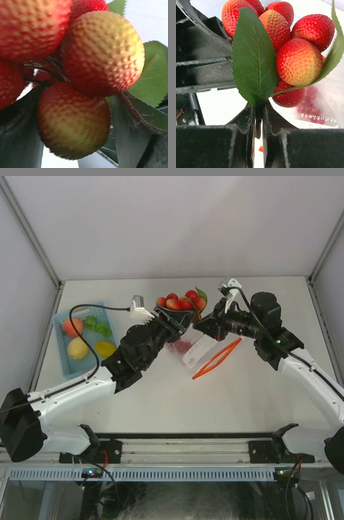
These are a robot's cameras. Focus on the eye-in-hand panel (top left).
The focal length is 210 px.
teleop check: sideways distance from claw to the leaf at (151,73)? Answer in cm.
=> For the leaf at (151,73): 4.9cm to the right.
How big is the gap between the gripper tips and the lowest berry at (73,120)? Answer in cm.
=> The lowest berry at (73,120) is 5.8cm away.
